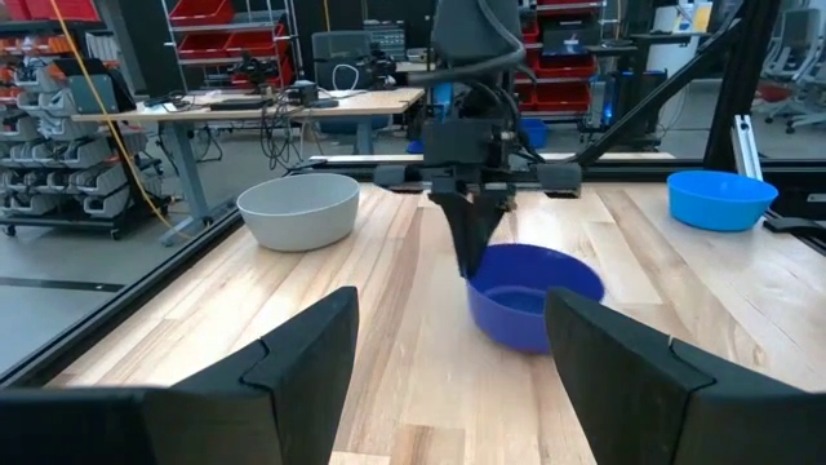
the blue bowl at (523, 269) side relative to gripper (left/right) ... Right.
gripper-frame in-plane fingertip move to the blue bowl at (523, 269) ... Right: 9 cm; down: 12 cm.
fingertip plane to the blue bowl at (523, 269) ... 28 cm.
